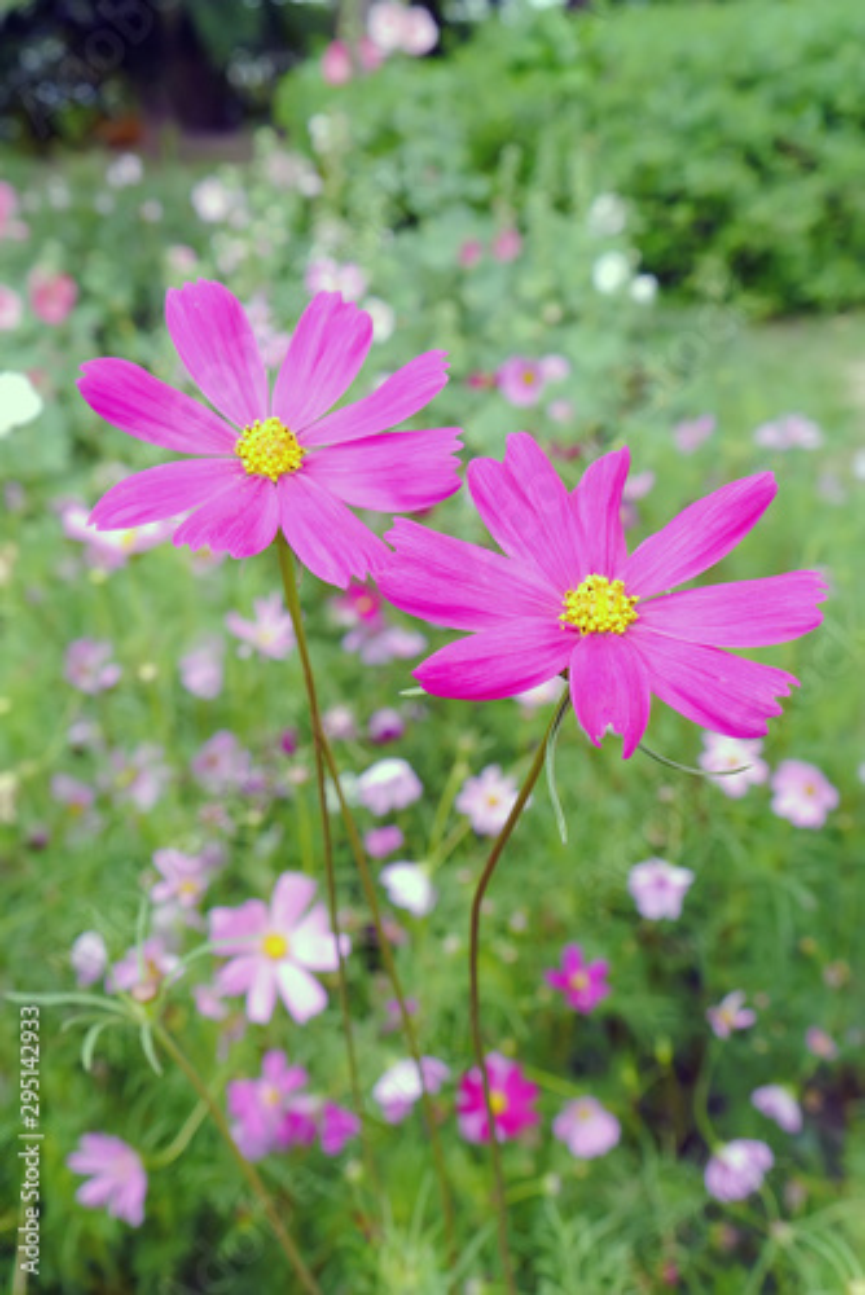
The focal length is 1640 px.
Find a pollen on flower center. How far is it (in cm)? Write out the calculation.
Location: (599, 607)
Opposite edges: (565, 604), (633, 607)
Apparent size = sqrt((633 - 565)^2 + (607 - 604)^2) = 68 px
Physical size: about 1.2 cm
Depth = focal length * physical size / apparent size = 1640 * 1.2 / 68 = 28.9 cm
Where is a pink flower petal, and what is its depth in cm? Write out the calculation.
Location: (739, 612)
Opposite edges: (640, 620), (824, 596)
Apparent size = sqrt((824 - 640)^2 + (620 - 596)^2) = 186 px
Physical size: about 3.3 cm
Depth = focal length * physical size / apparent size = 1640 * 3.3 / 186 = 29.1 cm
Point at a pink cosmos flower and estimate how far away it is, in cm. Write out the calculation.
Location: (599, 599)
Opposite edges: (397, 558), (806, 630)
Apparent size = sqrt((806 - 397)^2 + (630 - 558)^2) = 415 px
Physical size: about 7.4 cm
Depth = focal length * physical size / apparent size = 1640 * 7.4 / 415 = 29.2 cm
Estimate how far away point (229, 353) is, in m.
0.32
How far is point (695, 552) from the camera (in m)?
0.30
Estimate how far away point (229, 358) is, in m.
0.32
